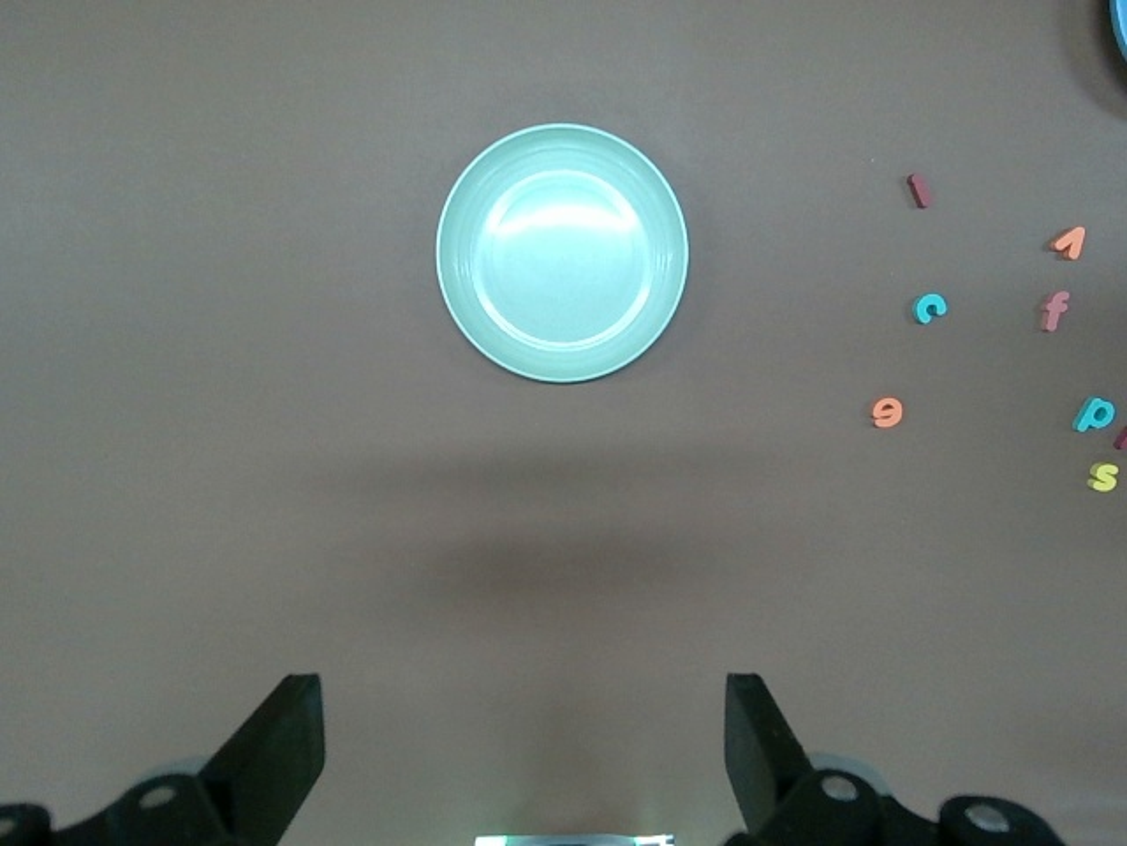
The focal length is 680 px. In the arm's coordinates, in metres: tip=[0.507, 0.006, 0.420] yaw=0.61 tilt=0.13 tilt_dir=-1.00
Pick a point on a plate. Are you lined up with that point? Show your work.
Plate: at (560, 251)
Going straight down, the gripper lands at: (558, 394)
Offset right in the image ≈ 0.005 m
Offset up in the image ≈ 0.116 m
Image right, in the arm's axes = (cos(yaw), sin(yaw)) = (cos(0.61), sin(0.61)) = (0.820, 0.573)
Image up, in the arm's axes = (-sin(yaw), cos(yaw)) = (-0.573, 0.820)
Move = offset right × image right + offset up × image up = 0.005 × (0.820, 0.573) + 0.116 × (-0.573, 0.820) = (-0.062, 0.098) m
Target = tip + move = (0.507, 0.006) + (-0.062, 0.098) = (0.445, 0.104) m
Distance to move = √((-0.062)² + 0.098²) = 0.116 m
Lined up (within 0.02 m)? 0.116 ≥ 0.02, so no
